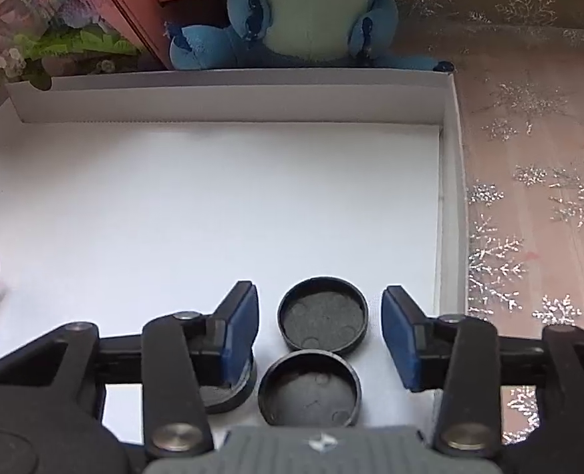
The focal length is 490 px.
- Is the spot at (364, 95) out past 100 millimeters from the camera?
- yes
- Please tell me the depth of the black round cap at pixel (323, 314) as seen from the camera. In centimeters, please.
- In this image, the depth of the black round cap at pixel (323, 314) is roughly 18.5 centimeters.
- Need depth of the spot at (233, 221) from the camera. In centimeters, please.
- The camera is separated from the spot at (233, 221) by 22.8 centimeters.
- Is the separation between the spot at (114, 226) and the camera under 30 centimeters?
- yes
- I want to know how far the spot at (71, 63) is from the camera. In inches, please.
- The spot at (71, 63) has a depth from the camera of 11.6 inches.
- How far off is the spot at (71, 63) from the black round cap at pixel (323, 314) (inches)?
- The real-world distance between the black round cap at pixel (323, 314) and the spot at (71, 63) is approximately 9.5 inches.
